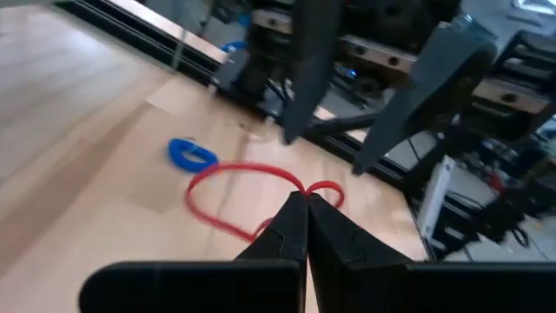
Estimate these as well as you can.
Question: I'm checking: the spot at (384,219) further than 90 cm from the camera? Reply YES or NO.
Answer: NO

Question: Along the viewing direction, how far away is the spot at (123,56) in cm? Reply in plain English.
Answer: That's 41.0 cm.

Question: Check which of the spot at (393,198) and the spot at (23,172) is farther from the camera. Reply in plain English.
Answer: It would be the spot at (393,198).

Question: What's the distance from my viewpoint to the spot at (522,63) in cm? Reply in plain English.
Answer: About 13.9 cm from the camera.

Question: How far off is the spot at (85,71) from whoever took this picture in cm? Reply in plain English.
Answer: About 34.6 cm from the camera.

